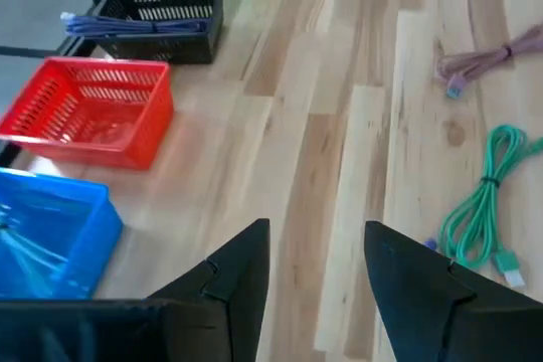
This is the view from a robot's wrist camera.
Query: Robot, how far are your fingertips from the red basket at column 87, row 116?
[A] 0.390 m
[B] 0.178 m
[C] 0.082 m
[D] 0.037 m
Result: A
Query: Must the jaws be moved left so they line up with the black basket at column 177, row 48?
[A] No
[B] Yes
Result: B
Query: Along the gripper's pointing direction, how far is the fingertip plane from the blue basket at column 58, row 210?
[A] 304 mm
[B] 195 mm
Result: B
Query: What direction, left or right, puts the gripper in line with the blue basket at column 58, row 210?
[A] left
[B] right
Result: A
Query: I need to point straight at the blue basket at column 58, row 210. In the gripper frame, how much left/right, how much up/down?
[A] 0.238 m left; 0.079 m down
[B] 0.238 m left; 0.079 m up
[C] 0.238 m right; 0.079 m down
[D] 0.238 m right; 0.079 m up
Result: A
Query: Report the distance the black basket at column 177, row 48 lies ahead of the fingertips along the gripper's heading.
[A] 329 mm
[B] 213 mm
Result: A
